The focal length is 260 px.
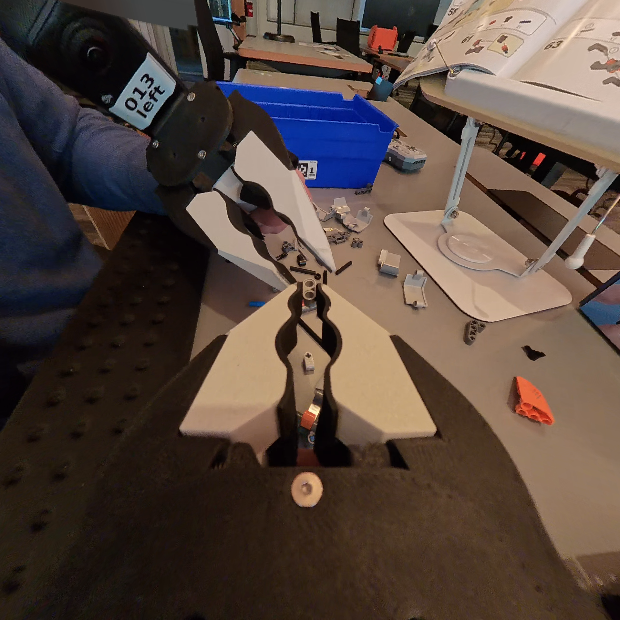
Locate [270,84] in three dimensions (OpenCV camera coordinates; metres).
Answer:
(-0.176, -1.015, 1.169)

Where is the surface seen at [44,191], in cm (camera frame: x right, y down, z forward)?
(-23.4, -10.4, 22.8)

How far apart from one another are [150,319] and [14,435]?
0.334 ft

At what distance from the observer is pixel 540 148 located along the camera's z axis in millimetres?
1895

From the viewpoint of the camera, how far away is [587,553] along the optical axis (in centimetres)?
16.1

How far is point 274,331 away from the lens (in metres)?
0.096

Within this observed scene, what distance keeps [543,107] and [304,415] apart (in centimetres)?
31.1

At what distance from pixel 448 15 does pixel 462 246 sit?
293mm

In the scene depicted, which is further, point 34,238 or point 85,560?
point 34,238

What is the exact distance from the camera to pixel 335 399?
72 mm

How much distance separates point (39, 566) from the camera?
0.122 meters

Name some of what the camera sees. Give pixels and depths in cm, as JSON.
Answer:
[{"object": "black perforated mat", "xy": [100, 335], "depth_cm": 20.5}, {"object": "white book stand", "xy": [470, 261], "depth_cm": 34.4}, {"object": "small grey two-hole connector", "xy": [309, 289], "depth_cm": 14.6}, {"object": "blue bin", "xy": [318, 134], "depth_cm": 38.9}, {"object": "grey table", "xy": [479, 381], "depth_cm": 23.5}, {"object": "booklet", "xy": [536, 43], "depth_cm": 23.4}]

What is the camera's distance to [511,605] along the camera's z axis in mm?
37

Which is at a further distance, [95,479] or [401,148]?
[401,148]

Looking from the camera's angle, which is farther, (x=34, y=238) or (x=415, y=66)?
(x=415, y=66)

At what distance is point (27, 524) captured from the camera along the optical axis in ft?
0.429

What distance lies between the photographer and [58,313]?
8.94 inches

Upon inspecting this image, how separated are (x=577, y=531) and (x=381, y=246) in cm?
31.1
